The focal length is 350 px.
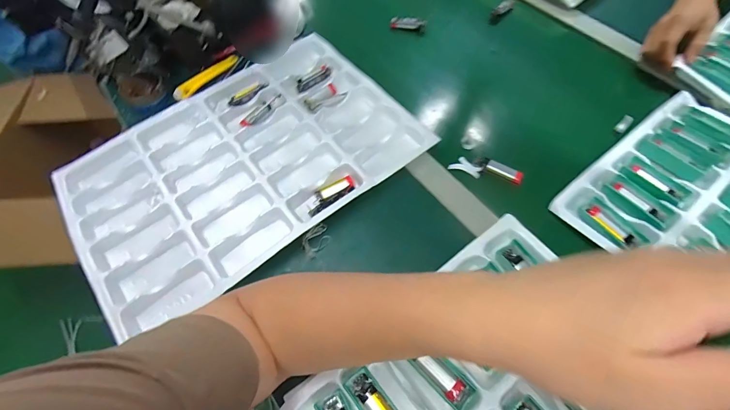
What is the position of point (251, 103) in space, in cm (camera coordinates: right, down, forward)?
(-18.2, -16.2, 56.4)

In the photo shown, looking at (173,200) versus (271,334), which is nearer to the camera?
(271,334)

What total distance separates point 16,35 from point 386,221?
139.7cm

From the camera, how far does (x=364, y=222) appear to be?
45.3 cm

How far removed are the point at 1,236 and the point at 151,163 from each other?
3.200 ft

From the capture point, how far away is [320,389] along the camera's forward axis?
332 millimetres

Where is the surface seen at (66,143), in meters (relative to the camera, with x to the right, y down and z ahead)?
(-0.957, -0.198, 1.128)

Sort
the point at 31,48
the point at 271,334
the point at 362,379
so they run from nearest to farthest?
the point at 271,334
the point at 362,379
the point at 31,48

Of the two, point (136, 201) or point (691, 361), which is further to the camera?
point (136, 201)

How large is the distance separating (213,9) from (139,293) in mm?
493

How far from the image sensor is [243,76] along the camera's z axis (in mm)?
576

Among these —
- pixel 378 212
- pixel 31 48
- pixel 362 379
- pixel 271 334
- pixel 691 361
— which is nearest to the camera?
pixel 691 361

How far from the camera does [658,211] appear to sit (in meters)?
0.44

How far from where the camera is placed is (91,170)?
0.52 m

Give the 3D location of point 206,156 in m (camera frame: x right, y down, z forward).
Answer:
(-0.234, -0.071, 0.519)

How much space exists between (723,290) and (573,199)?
0.35 m

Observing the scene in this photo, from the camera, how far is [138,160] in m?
0.52

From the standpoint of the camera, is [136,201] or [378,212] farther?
[136,201]

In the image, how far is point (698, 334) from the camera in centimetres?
14.1

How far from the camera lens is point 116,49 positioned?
1.707 ft

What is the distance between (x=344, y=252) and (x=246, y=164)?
0.19 m

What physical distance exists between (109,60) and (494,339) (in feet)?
2.05

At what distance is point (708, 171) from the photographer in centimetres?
46.6
